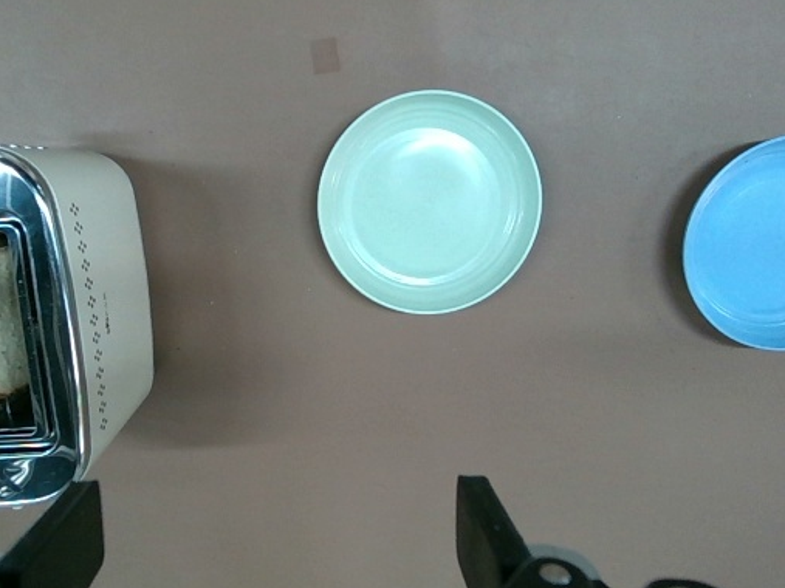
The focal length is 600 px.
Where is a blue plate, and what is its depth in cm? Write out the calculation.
Position in the image: (757, 243)
Edges: (746, 150), (746, 345)
Apparent size = 345 - 150 = 195 px
Physical size ≈ 18.0 cm
Depth = focal length * physical size / apparent size = 600 * 18.0 / 195 = 55.4 cm
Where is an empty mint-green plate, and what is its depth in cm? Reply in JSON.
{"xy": [428, 203], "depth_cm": 54.9}
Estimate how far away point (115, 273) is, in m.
0.467
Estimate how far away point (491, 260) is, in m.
0.551
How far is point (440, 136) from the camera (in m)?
0.537
